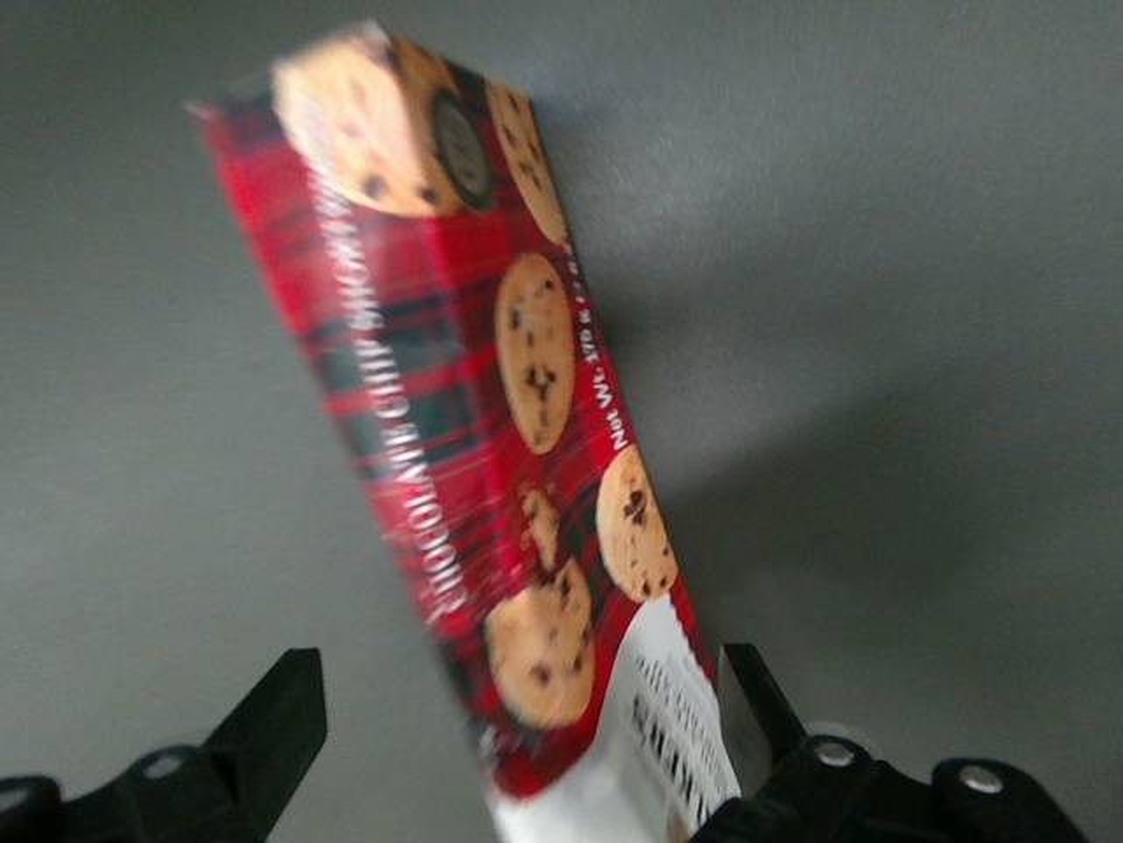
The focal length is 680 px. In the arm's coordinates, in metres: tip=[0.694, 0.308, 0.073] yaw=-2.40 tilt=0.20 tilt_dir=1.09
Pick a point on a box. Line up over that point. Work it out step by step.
Box: pixel (472, 404)
Where the gripper would land: (515, 648)
Offset right in the picture ~ -0.001 m
Offset up in the picture ~ 0.064 m
Picture right, in the arm's axes = (cos(yaw), sin(yaw)) = (cos(-2.40), sin(-2.40)) = (-0.737, -0.675)
Picture up, in the arm's axes = (-sin(yaw), cos(yaw)) = (0.675, -0.737)
Move = offset right * picture right + offset up * picture up = -0.001 * (-0.737, -0.675) + 0.064 * (0.675, -0.737) = (0.044, -0.046) m
Goal = tip + move = (0.694, 0.308) + (0.044, -0.046) = (0.738, 0.262) m
Distance to move = sqrt(0.044**2 + (-0.046)**2) = 0.064 m
Lined up already (within 0.02 m)? 0.064 >= 0.02, so no
